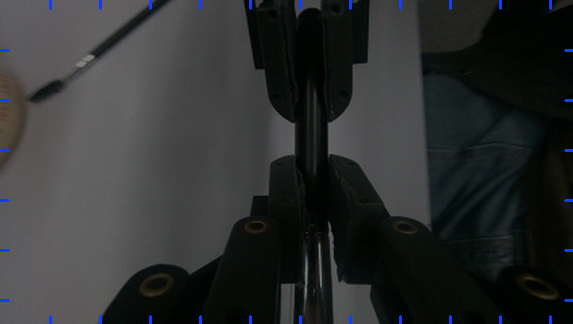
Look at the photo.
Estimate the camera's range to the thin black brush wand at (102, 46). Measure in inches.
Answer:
8.8 in
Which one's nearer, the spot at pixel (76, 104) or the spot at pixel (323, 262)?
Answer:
the spot at pixel (323, 262)
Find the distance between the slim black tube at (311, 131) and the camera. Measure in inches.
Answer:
3.6 in
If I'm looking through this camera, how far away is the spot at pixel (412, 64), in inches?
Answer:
8.2 in
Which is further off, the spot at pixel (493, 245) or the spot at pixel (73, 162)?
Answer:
the spot at pixel (493, 245)
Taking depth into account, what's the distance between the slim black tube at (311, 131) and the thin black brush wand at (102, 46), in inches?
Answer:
8.5 in
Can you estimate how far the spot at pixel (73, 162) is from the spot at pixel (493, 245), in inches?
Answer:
13.2 in
